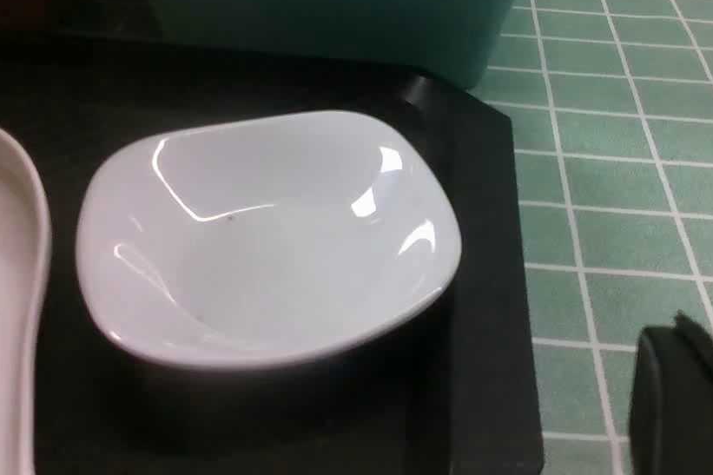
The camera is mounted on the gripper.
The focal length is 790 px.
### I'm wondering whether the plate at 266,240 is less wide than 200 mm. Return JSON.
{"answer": true}

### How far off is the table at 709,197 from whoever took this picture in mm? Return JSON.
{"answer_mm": 374}

